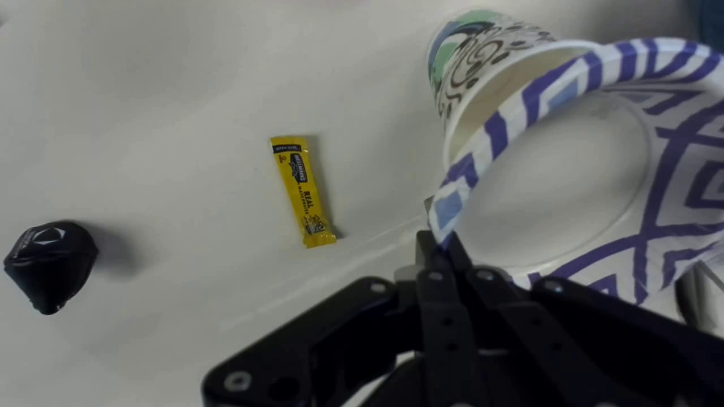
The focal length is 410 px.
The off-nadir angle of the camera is 39°.
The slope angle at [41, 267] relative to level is 28°.
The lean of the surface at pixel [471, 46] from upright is 9°.
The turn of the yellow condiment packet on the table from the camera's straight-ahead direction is 6°.
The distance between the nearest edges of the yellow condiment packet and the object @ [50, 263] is 16.2 cm.
